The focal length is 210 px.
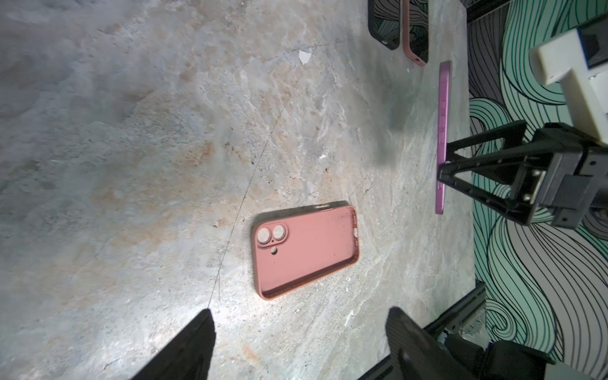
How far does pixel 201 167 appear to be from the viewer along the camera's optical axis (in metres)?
0.186

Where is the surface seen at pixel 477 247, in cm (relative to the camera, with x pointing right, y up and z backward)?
(52.3, -14.0, -62.2)

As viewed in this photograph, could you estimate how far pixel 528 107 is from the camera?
537mm

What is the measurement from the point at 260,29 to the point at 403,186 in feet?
1.010

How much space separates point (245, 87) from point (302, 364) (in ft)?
0.943

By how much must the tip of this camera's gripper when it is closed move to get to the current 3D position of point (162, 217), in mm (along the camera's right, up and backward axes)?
(-108, 35, -75)

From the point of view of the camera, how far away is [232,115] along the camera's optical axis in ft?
0.667

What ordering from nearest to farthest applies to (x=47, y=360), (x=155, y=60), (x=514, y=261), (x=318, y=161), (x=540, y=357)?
(x=47, y=360) → (x=155, y=60) → (x=318, y=161) → (x=540, y=357) → (x=514, y=261)

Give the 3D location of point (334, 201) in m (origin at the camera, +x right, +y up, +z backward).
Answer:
(0.046, -0.007, -0.279)

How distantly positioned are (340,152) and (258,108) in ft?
0.400

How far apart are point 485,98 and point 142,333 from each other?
85.9 centimetres

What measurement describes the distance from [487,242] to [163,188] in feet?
2.584

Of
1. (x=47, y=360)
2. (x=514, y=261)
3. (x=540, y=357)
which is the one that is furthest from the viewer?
(x=514, y=261)

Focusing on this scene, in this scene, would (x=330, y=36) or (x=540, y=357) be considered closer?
(x=330, y=36)

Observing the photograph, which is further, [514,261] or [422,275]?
[514,261]

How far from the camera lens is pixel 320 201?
0.870 feet

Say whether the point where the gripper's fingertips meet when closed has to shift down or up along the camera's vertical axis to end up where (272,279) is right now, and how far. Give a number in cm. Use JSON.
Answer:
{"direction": "down", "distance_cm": 3.1}

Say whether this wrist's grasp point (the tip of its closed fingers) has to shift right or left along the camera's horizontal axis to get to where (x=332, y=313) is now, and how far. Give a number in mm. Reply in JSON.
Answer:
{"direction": "right", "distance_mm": 43}

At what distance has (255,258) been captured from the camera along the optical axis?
20.7 centimetres

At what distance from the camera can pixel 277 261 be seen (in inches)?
8.89

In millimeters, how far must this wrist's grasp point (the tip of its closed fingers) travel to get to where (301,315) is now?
169

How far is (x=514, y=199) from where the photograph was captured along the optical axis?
0.187 m

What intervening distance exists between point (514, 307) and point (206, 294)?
2.564 ft

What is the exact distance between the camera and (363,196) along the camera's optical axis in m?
0.312

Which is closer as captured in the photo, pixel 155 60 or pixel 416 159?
pixel 155 60

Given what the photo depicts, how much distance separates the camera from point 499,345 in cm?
35.0

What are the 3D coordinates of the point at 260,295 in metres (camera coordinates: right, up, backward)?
(-0.037, -0.090, -0.206)
